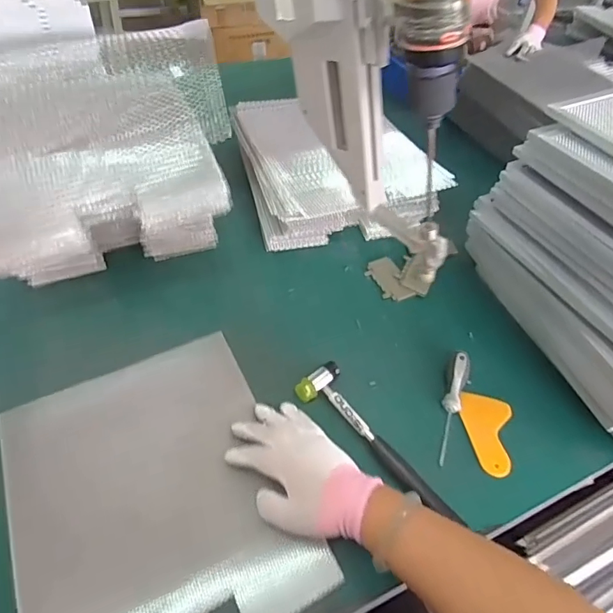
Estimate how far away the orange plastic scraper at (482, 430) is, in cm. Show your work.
Opposite edges: (490, 396), (488, 475)
Physical size: about 10.0 cm
Size in pixels = sqrt((490 - 488)^2 + (475 - 396)^2) = 79 px
Focal length: about 480 px
Distance from the camera = focal length * physical size / size in pixels = 480 * 10.0 / 79 = 60.8 cm
